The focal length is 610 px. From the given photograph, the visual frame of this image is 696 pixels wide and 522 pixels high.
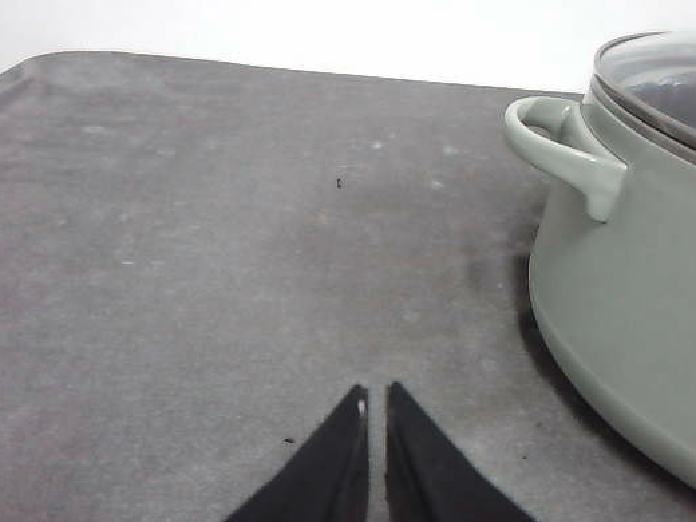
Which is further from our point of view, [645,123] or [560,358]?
[560,358]

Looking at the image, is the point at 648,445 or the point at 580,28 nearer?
the point at 648,445

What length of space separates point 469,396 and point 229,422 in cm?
11.1

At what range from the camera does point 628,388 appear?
9.22 inches

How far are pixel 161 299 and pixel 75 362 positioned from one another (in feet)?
0.188

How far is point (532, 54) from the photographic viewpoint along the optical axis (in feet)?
2.282

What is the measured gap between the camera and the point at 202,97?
2.016 ft

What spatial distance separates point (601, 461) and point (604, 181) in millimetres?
123

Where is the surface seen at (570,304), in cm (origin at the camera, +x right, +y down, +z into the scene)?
(9.7, 1.9, 25.9)

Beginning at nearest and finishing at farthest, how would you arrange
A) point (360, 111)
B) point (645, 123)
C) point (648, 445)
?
1. point (645, 123)
2. point (648, 445)
3. point (360, 111)

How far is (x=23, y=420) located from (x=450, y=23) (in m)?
0.589

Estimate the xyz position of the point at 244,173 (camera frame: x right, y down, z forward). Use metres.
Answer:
(-0.080, -0.068, 0.475)

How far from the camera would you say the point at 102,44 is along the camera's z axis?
705 millimetres

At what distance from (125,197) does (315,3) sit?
359mm

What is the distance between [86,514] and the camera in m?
0.231

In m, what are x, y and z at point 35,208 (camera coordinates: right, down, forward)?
(-0.203, -0.035, 0.412)

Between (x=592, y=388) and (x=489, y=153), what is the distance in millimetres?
327

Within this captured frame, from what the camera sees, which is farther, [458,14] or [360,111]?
[458,14]

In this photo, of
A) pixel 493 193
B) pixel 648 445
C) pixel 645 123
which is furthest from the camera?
pixel 493 193

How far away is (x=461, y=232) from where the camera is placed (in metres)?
0.419

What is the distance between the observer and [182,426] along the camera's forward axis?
0.267 metres

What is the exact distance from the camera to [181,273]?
36.0cm

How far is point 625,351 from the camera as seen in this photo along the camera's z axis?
0.756 feet
